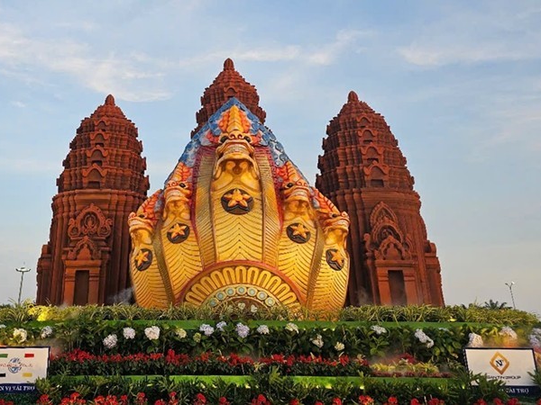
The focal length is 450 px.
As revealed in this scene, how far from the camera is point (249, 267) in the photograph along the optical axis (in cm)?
914

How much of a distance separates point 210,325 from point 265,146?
206 inches

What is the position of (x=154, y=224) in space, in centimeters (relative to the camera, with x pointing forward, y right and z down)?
(1039, -274, 52)

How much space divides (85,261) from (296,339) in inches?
554

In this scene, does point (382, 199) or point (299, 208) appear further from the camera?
point (382, 199)

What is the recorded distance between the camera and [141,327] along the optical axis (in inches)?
277

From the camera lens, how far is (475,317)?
352 inches

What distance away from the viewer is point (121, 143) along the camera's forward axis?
865 inches

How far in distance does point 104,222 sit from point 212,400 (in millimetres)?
16131

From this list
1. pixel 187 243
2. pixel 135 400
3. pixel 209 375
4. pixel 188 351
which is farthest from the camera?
pixel 187 243

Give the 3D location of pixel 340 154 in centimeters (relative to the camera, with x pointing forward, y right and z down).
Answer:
(2238, 343, -239)

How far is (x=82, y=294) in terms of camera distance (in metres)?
18.6

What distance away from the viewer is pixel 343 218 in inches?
411

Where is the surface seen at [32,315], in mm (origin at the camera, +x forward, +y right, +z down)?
(8010, -4437, 2108)

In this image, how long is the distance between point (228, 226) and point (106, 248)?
11360 millimetres

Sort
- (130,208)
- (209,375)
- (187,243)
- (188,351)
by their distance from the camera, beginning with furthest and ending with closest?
1. (130,208)
2. (187,243)
3. (188,351)
4. (209,375)

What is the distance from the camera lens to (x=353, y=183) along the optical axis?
2166 centimetres

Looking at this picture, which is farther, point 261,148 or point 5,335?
point 261,148

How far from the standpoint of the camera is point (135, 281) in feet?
34.1

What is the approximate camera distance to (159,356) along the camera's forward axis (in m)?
6.17

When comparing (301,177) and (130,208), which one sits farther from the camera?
(130,208)

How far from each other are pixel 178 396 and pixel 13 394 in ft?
6.54

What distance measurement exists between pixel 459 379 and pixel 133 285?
7.55 metres
